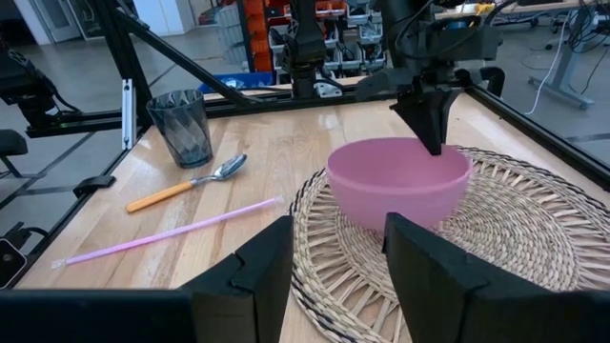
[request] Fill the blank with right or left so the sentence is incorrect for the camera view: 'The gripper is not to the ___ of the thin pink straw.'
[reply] Right.
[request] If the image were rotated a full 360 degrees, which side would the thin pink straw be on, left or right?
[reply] Left.
